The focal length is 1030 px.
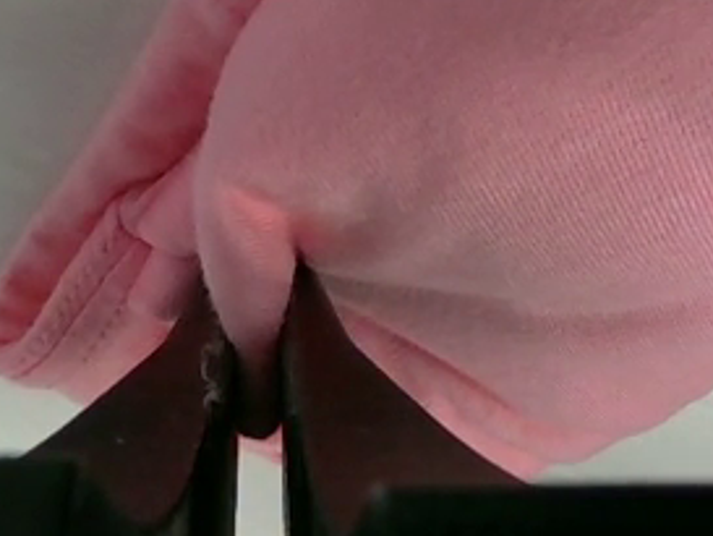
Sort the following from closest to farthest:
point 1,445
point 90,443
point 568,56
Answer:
point 90,443, point 568,56, point 1,445

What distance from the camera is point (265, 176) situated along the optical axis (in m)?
0.114

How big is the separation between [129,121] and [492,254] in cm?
5.1

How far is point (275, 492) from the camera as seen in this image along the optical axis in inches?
8.25

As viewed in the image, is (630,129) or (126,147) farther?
(126,147)

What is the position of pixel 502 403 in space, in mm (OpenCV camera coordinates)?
(22, 20, 159)

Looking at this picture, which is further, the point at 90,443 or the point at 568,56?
the point at 568,56

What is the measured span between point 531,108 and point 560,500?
7.8cm

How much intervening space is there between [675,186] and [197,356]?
0.180ft

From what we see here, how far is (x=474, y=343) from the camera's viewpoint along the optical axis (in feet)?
0.479

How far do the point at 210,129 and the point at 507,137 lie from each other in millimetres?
34

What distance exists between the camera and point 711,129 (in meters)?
0.111

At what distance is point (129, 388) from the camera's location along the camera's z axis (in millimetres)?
98

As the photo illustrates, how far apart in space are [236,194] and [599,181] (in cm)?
4.0

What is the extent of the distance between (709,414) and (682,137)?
135 mm

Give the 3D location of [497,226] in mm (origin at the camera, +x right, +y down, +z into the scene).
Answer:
(16, -5, 118)

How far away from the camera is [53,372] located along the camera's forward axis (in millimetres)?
156

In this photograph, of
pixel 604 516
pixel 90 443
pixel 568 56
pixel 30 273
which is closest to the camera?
pixel 604 516

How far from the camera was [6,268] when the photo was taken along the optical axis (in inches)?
5.94

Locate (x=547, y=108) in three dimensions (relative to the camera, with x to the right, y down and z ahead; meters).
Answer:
(0.020, -0.017, 0.109)

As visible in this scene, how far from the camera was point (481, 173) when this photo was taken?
0.371ft

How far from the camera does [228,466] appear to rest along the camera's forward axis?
9.9 centimetres
